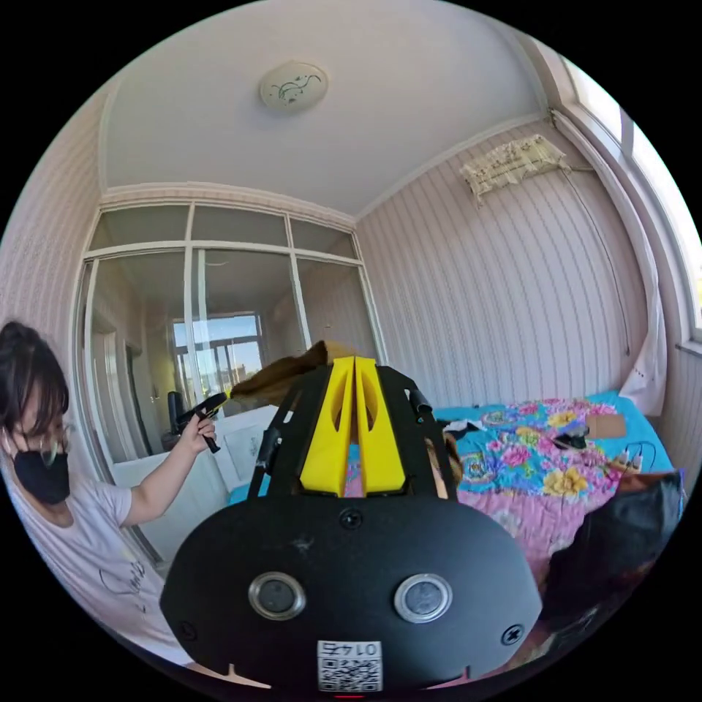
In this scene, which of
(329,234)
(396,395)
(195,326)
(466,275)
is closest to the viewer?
(396,395)

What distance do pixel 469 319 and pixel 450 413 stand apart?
2.831ft

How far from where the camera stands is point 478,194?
49.90 inches

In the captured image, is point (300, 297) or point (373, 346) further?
point (373, 346)

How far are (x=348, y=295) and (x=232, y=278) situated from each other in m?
1.26

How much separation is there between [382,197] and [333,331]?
172.6 cm

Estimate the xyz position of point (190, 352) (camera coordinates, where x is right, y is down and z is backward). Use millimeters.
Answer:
(-1150, -35, -1205)

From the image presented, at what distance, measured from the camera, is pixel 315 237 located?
2.05m

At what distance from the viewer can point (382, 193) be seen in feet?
6.33

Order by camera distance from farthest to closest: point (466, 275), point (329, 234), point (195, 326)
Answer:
1. point (329, 234)
2. point (466, 275)
3. point (195, 326)

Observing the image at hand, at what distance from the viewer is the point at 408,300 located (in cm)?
206.8

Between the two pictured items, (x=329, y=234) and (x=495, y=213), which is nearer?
(x=495, y=213)

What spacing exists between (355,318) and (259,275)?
3.676 ft

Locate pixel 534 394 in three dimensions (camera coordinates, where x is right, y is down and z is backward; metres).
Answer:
(1.545, 0.310, -1.310)

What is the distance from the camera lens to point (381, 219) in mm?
2100

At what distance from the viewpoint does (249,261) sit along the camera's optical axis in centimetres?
157.8

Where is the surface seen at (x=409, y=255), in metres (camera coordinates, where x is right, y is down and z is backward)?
(0.607, -1.075, -1.963)

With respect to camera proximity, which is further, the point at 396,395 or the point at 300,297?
the point at 300,297

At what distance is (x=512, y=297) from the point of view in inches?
53.58

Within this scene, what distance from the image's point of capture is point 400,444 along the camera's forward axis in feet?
0.23

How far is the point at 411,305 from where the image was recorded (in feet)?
6.75

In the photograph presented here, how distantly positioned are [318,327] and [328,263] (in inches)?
30.13

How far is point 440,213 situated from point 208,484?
3.02 metres
